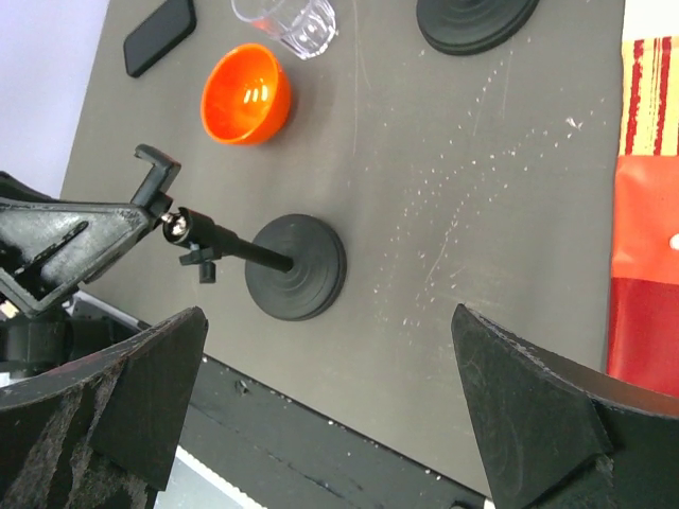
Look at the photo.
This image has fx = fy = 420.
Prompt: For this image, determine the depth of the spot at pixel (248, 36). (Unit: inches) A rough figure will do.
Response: 21 in

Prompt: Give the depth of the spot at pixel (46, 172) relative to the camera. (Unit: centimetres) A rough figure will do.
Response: 74 cm

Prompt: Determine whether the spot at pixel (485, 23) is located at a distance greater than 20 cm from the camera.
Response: Yes

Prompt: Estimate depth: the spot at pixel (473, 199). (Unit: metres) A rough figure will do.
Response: 0.37 m

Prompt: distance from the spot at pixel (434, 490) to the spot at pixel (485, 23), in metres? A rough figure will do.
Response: 0.41 m

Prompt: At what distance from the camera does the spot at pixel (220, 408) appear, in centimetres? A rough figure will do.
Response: 48 cm

